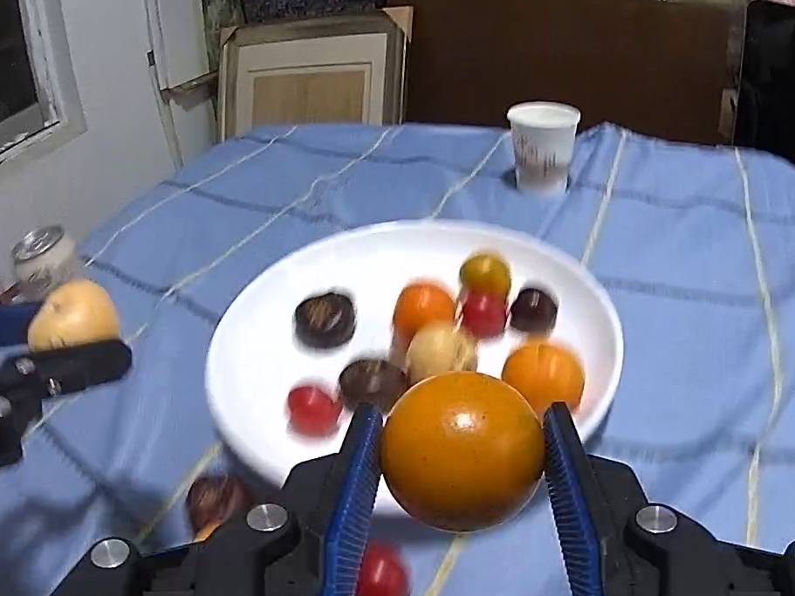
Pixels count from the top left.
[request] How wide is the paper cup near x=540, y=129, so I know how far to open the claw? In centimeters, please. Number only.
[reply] 6.1
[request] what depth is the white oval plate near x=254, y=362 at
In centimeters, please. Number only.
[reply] 32.8
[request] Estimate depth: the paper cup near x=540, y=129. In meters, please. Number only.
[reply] 0.503
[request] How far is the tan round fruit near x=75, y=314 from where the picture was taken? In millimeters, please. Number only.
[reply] 166
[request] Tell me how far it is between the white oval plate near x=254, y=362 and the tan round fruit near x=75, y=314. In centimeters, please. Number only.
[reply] 16.8
